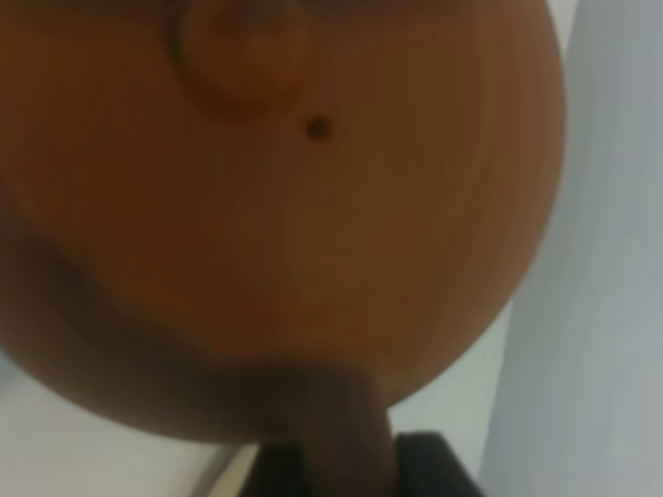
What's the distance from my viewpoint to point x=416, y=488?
100 mm
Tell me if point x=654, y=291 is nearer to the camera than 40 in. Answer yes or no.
yes
